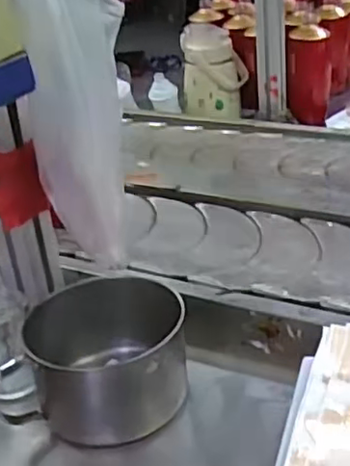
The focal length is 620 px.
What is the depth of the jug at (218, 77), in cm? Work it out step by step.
Opposite edges: (212, 24), (213, 118)
Actual size ≈ 18.2 cm
Size in pixels = √((213 - 212)² + (118 - 24)²) = 94 px
Depth = focal length × actual size / size in pixels = 620 × 18.2 / 94 = 120.0 cm
